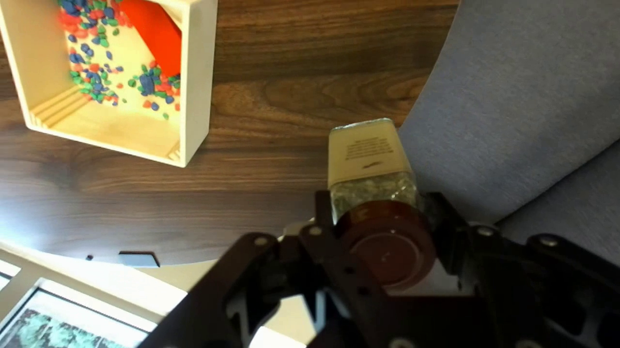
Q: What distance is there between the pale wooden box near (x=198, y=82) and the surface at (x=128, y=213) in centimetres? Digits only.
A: 23.3
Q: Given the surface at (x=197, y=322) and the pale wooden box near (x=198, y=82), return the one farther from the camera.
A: pale wooden box near (x=198, y=82)
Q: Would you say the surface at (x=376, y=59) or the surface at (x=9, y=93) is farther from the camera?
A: surface at (x=9, y=93)
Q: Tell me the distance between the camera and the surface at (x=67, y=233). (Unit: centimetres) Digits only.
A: 46.6
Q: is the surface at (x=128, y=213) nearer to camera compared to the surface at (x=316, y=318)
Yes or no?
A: no
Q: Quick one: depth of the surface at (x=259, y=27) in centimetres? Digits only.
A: 29.0
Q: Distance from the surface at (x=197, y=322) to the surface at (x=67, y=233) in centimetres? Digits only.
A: 48.4
